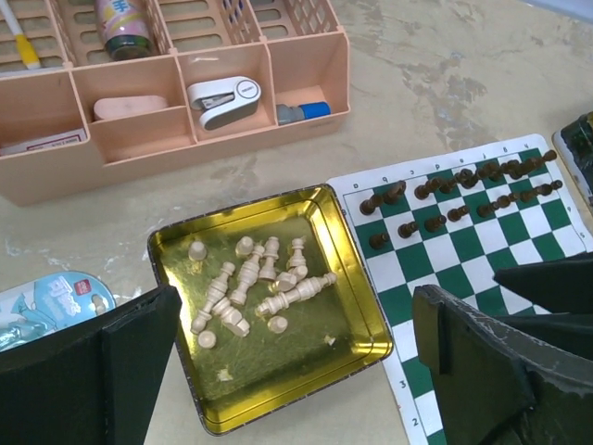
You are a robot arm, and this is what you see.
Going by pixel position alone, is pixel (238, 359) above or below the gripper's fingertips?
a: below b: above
a: below
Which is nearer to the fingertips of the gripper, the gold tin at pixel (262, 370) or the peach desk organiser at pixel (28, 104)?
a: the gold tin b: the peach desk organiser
a: the gold tin
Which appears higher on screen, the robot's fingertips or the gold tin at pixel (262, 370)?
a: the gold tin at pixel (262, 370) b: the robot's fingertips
b: the robot's fingertips
